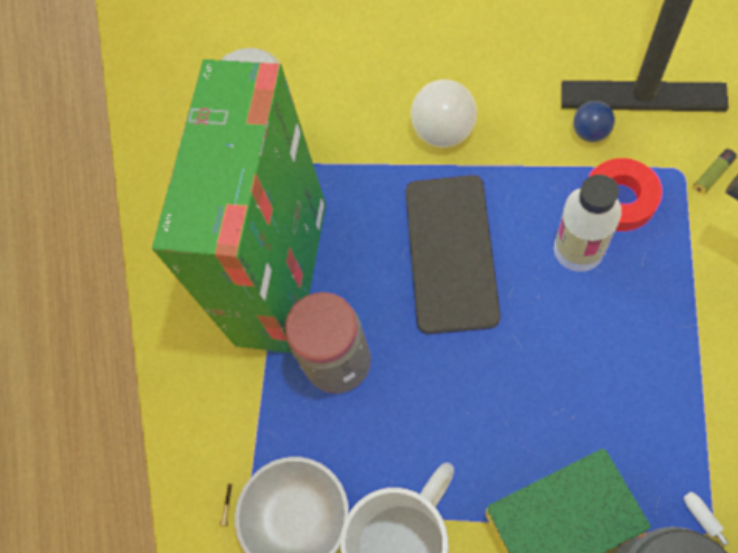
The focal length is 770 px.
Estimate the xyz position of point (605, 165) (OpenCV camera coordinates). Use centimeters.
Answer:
(22.4, -10.5, 73.5)

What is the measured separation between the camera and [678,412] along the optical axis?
656 mm

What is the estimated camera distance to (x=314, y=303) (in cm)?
61.8

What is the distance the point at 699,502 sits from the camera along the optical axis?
615 mm

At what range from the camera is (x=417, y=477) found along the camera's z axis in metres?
0.657

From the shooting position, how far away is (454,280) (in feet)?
2.350

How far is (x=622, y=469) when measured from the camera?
0.642m

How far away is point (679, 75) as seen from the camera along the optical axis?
79.0 centimetres

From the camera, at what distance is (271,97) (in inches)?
22.13

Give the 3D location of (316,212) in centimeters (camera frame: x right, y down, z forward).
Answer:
(-4.9, -6.0, 72.9)

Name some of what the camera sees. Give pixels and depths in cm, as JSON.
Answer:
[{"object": "mug", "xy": [398, 539], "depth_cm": 63.5}, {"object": "jar", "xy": [328, 342], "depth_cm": 60.4}, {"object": "bottle", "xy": [588, 224], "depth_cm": 64.0}]
